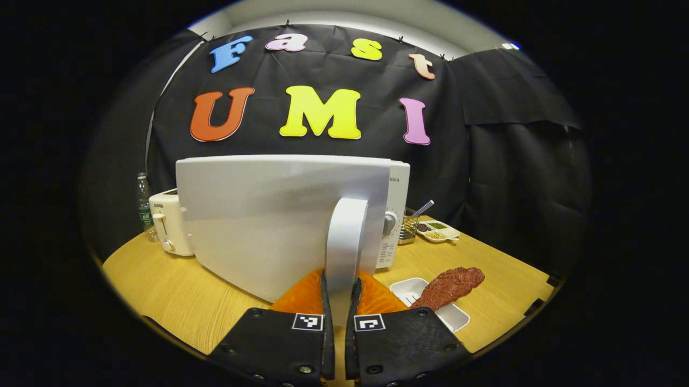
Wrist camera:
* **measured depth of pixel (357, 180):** 11.1 cm
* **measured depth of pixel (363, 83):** 65.0 cm
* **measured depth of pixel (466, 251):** 37.9 cm
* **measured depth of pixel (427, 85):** 71.5 cm
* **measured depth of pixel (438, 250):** 40.4 cm
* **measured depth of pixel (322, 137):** 65.2 cm
